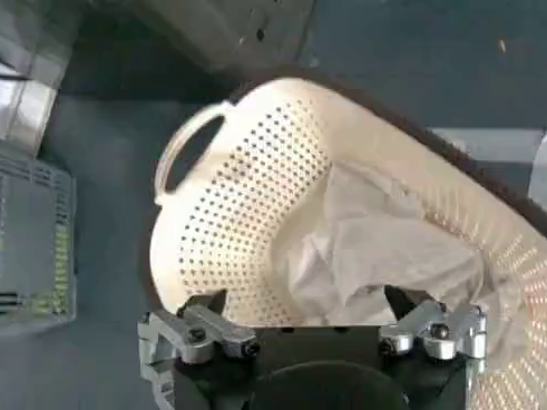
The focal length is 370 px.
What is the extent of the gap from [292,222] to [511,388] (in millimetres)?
300

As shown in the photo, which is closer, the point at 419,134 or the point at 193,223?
the point at 419,134

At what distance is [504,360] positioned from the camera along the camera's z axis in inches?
13.05

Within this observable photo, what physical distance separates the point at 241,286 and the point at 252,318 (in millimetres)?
42

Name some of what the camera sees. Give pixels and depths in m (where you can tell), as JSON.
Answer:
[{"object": "pale crumpled cloth", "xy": [382, 251]}, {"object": "cream perforated plastic laundry basket", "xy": [271, 189], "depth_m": 0.477}]

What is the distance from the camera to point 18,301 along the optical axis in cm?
66.0

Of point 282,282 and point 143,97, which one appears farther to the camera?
point 143,97

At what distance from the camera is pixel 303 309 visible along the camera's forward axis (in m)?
0.460

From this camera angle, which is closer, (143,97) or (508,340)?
(508,340)

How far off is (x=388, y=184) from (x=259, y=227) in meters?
0.175

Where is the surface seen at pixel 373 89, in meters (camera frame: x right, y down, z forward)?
(0.157, -0.180, 0.567)

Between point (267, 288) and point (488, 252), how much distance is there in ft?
0.887

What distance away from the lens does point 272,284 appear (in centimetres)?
49.6

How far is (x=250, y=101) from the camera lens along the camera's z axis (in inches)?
15.43

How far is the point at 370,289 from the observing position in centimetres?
41.7

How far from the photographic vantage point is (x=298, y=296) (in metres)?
0.460

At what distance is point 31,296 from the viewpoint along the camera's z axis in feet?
2.247

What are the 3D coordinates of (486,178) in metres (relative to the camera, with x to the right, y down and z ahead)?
(0.149, -0.018, 0.249)
